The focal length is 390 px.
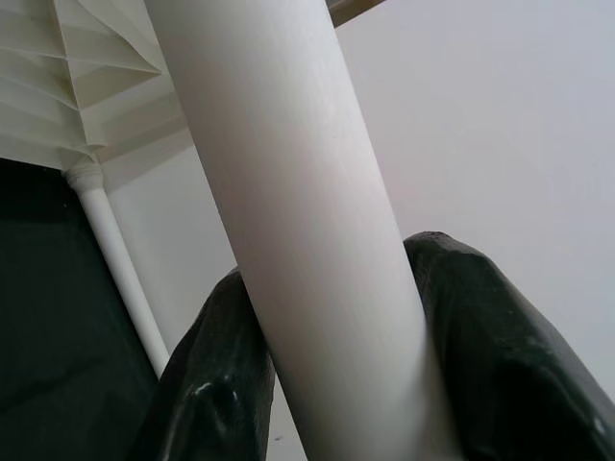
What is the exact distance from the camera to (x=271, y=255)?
0.06m

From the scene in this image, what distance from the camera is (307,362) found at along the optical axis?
6.5 centimetres

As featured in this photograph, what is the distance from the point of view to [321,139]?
0.205ft

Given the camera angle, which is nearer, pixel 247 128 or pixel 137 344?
pixel 247 128

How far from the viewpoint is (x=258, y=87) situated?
0.201 feet

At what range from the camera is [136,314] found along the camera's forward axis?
0.59 metres

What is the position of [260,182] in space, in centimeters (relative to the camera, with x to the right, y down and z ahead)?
(-0.7, -0.7, 6.2)

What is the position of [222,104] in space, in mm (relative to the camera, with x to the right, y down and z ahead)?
(-13, -20, 62)

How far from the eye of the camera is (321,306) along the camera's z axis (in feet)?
0.21

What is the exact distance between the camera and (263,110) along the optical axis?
2.42 inches

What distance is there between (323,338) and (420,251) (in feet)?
0.09

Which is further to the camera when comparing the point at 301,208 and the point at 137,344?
the point at 137,344

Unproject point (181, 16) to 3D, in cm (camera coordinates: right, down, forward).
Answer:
(-2.0, -3.4, 6.2)

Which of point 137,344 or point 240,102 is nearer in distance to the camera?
point 240,102

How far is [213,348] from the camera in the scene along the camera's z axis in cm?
6.0

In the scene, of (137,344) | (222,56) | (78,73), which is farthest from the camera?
(137,344)

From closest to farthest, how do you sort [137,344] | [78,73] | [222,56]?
[222,56] < [78,73] < [137,344]

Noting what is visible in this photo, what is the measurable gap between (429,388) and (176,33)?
0.07 metres

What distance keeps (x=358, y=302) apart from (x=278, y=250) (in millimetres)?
16

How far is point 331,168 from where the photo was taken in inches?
2.48

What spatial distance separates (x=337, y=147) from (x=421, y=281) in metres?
0.03
